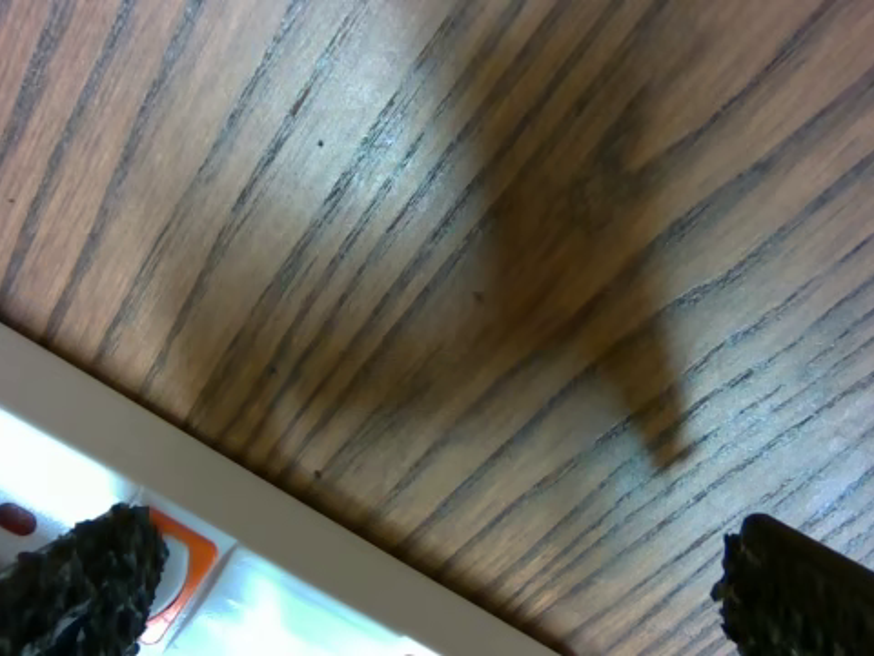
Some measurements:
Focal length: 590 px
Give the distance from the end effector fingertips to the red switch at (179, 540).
1.8 in
